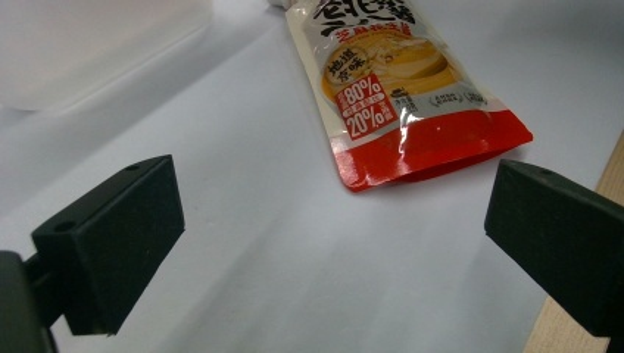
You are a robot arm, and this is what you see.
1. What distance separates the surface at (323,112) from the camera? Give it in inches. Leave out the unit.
6.4
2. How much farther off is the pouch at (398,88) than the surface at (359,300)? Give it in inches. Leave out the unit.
1.2
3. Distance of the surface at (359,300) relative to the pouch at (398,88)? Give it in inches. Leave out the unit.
3.8
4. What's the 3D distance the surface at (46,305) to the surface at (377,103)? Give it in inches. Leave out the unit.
5.3
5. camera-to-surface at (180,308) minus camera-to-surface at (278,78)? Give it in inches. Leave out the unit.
-2.5
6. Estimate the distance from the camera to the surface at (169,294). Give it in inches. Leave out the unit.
4.8
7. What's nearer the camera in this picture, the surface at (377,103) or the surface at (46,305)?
surface at (46,305)
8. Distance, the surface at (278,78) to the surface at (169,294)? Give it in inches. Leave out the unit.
4.9
